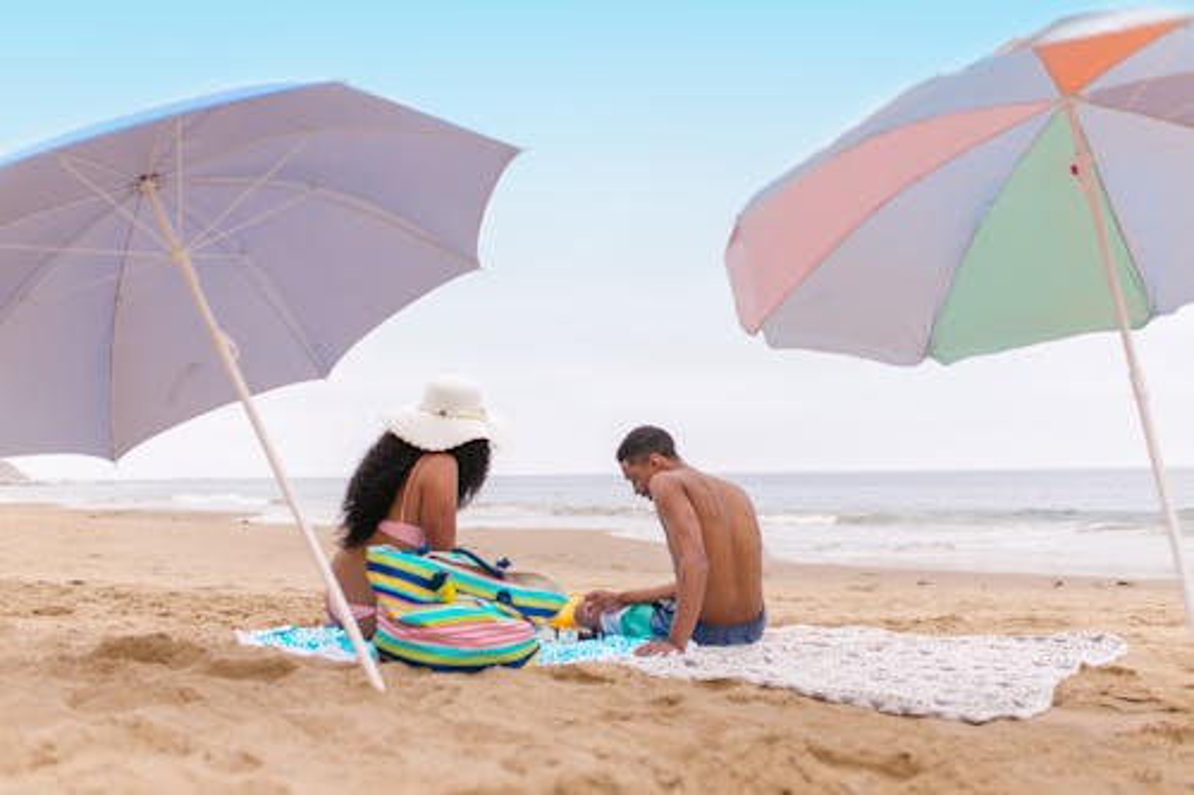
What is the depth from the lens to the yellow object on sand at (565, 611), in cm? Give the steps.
Opposite edges: (571, 596), (570, 630)
True size parallel to the image plane ≈ 15.9 cm
Size in the image = √((571 − 570)² + (630 − 596)²) = 34 px
Focal length ≈ 1140 px
Distance = focal length × true size ÷ size in the image = 1140 × 15.9 ÷ 34 = 533.1 cm
